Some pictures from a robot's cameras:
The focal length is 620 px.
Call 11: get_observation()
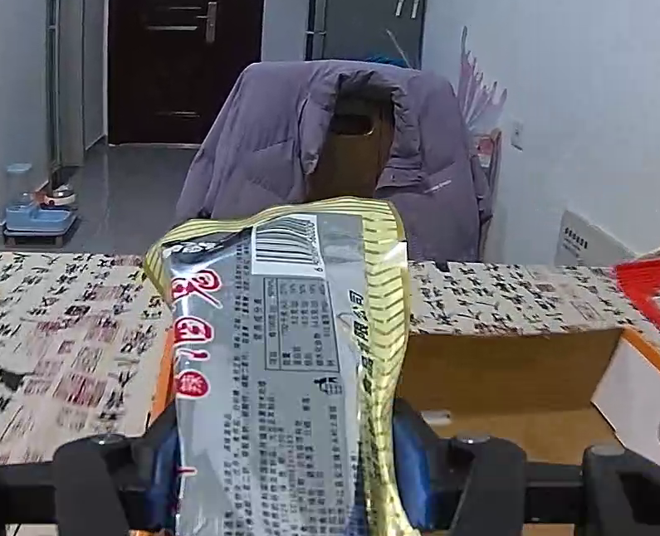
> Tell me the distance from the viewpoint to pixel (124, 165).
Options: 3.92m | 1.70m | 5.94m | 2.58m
3.92m
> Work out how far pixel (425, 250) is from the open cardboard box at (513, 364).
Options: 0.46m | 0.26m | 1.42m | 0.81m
0.81m
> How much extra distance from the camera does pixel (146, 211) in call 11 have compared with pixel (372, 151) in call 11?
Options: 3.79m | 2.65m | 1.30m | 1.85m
1.85m
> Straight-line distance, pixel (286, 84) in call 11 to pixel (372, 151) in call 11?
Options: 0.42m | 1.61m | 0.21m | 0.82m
0.21m
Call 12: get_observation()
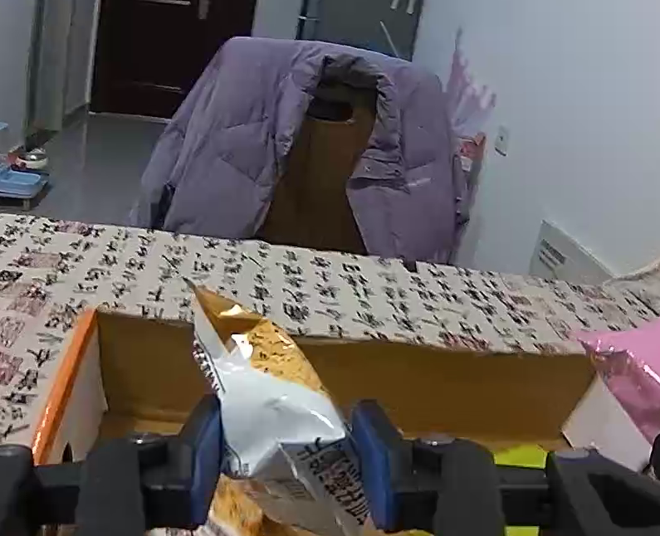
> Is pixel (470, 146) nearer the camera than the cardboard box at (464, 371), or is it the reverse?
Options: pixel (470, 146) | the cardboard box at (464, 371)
the cardboard box at (464, 371)
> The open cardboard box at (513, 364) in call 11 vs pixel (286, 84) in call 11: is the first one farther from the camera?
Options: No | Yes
No
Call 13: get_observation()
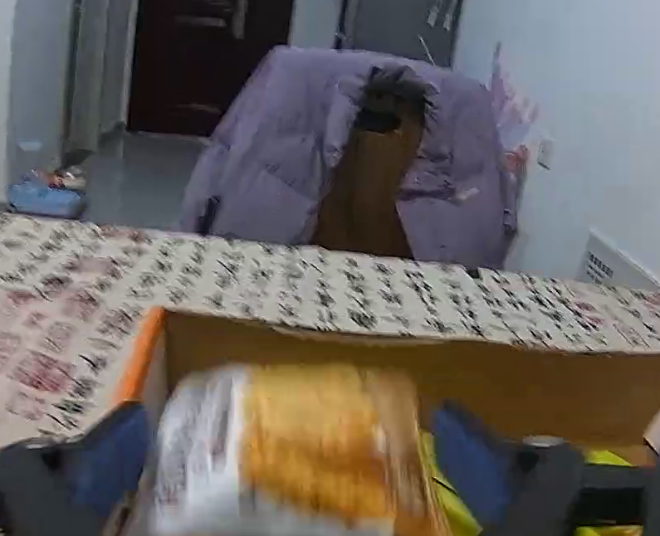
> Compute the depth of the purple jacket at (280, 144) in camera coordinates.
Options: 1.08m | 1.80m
1.08m
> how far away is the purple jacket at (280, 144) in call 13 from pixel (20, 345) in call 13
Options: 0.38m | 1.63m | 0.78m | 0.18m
0.78m
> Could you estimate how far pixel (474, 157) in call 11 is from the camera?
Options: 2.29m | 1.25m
1.25m
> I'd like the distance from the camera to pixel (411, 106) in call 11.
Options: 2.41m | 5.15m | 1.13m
1.13m
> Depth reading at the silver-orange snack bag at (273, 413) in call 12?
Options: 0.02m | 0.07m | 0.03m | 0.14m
0.14m
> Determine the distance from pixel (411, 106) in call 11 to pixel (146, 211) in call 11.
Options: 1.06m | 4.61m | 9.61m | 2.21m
2.21m
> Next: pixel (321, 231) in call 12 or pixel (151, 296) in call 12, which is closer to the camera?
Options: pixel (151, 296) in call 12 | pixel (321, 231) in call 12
pixel (151, 296) in call 12
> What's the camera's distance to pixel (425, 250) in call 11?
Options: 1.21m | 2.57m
1.21m
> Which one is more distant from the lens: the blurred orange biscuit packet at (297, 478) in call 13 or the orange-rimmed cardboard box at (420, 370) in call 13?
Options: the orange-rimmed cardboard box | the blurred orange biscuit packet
the orange-rimmed cardboard box
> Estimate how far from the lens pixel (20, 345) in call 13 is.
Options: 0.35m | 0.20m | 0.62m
0.35m
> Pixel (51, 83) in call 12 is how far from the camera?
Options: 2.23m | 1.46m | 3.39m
3.39m
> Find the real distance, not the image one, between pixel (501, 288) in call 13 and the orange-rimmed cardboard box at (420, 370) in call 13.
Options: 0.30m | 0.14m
0.30m
